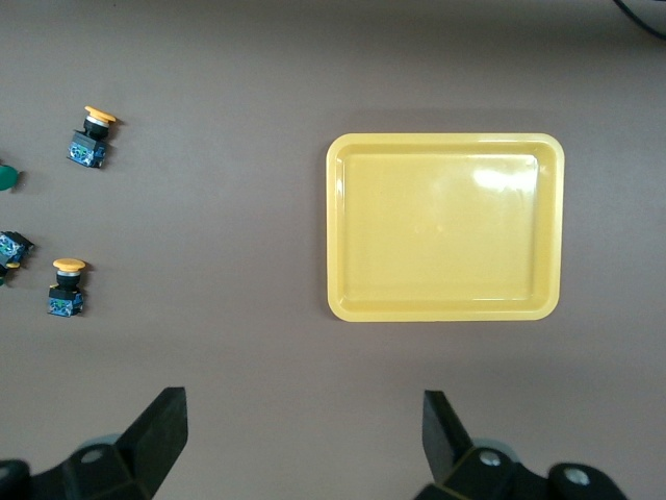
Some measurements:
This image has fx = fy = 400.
1. Does the yellow tray at (444, 221) measure narrower than 44 cm?
[A] Yes
[B] No
[A] Yes
2. To end up at the yellow-capped button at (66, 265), should the yellow tray at (444, 221) be nudged left or right?
[A] right
[B] left
[B] left
